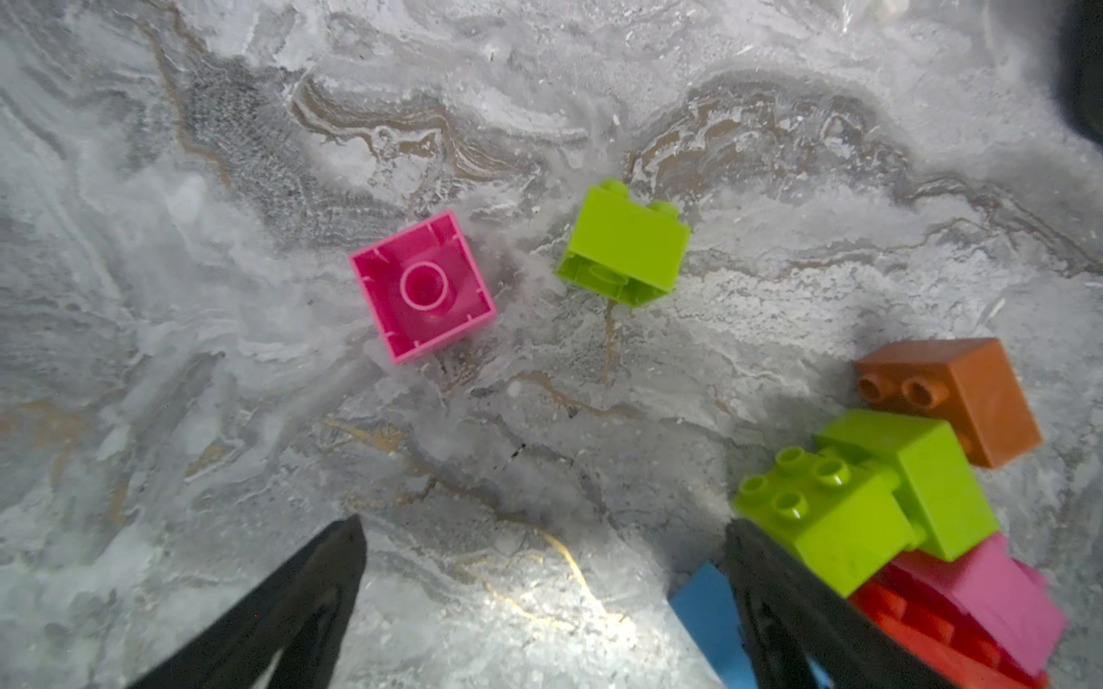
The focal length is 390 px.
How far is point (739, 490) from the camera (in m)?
0.13
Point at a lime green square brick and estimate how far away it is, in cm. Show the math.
Location: (626, 250)
Edges: (576, 223), (679, 267)
Span in the image = √((679 - 576)² + (267 - 223)²) = 112 px
Physical span ≈ 3.1 cm
Distance from the camera = focal length × physical span / span in the image = 390 × 3.1 / 112 = 10.8 cm
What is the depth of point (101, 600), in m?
0.12
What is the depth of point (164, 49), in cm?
13.2
